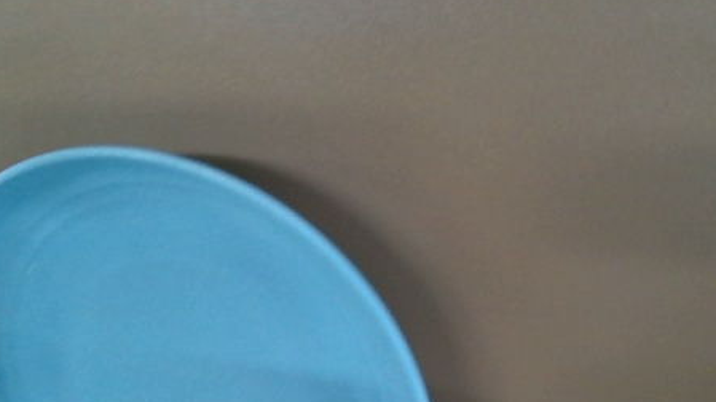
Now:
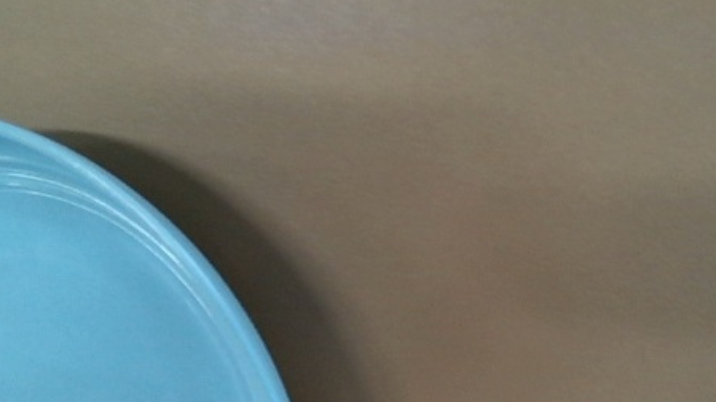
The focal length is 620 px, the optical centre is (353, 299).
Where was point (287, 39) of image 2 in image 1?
[310, 21]
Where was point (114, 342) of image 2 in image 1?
[180, 284]
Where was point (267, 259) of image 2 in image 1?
[303, 202]
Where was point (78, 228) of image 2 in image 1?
[146, 191]
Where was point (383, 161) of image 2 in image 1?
[393, 113]
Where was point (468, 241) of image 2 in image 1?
[465, 170]
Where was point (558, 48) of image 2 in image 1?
[524, 13]
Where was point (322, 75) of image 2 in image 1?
[340, 49]
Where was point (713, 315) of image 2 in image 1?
[656, 208]
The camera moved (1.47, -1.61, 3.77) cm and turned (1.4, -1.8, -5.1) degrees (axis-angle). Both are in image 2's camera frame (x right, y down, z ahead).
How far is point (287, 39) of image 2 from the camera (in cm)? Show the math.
In image 1: (310, 21)
Lens distortion: small
Corrected for the turn = (310, 21) rotated by (-1.4, 1.8, 5.1) degrees = (354, 37)
Shift in x = 354 - 287 = 67 px
Pixels from centre = 354 - 353 = 1 px
Depth = (focal length * move right - pixels from centre * move ahead) / shift = (620 * 1.47 - 1 * 3.77) / 67 = (911.4 - 3.77) / 67 = 907.63 / 67 = 13.5 cm
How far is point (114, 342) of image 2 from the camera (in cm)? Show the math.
In image 1: (180, 284)
Lens distortion: small
Corrected for the turn = (180, 284) rotated by (-1.4, 1.8, 5.1) degrees = (202, 285)
Shift in x = 202 - 114 = 88 px
Pixels from centre = 202 - 353 = -151 px
Depth = (focal length * move right - pixels from centre * move ahead) / shift = (620 * 1.47 - (-151) * 3.77) / 88 = (911.4 - (-569.27)) / 88 = 1480.67 / 88 = 16.8 cm
